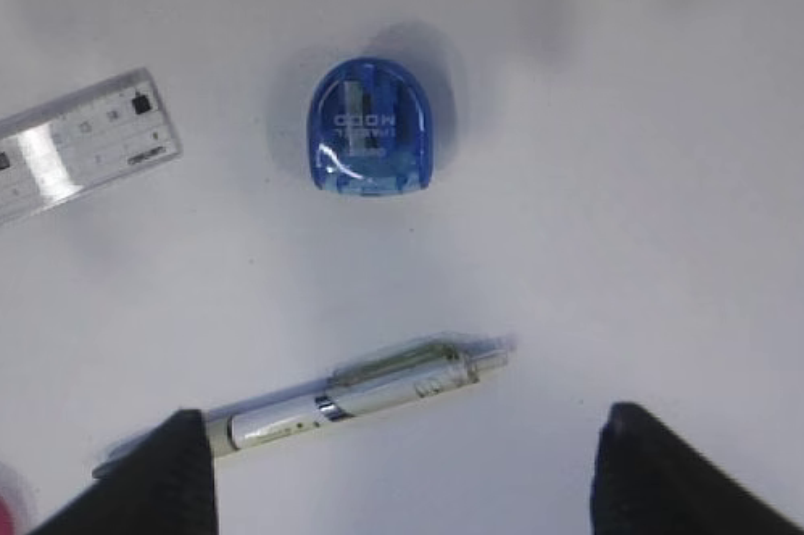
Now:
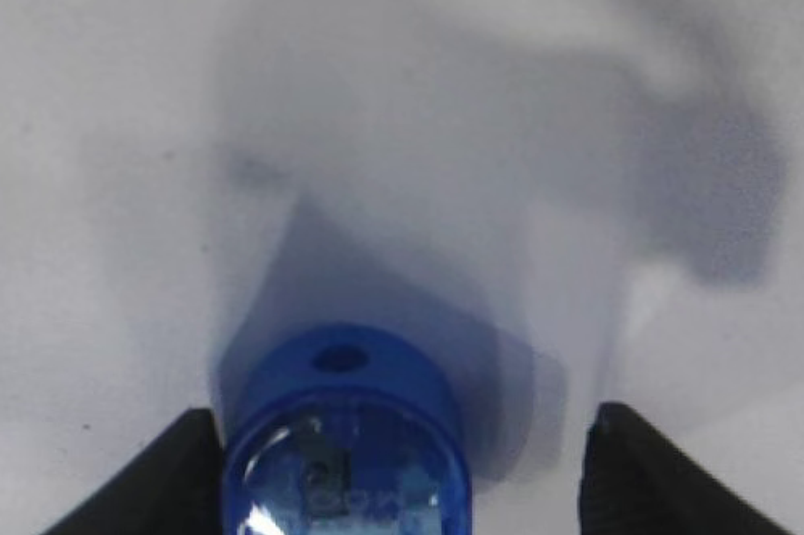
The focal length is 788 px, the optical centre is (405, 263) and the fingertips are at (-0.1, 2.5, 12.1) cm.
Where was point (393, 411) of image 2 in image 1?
[390, 74]
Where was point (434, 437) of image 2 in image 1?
[411, 95]
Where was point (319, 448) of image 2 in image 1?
[354, 91]
